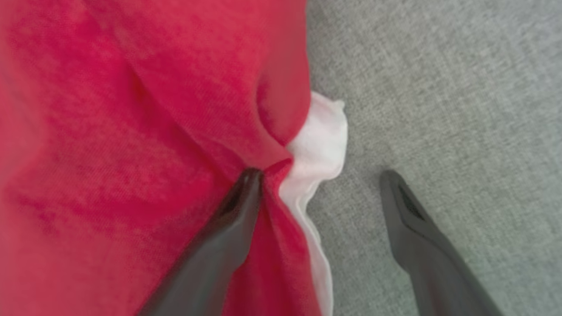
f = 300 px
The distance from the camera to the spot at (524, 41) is 84 mm.
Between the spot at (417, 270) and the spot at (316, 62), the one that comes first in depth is the spot at (417, 270).
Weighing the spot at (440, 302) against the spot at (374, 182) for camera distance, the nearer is the spot at (440, 302).
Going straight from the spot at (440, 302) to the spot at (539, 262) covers 66 mm.
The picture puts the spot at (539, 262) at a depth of 95 mm.
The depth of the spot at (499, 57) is 86 mm.
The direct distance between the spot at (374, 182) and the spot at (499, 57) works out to 57 mm.
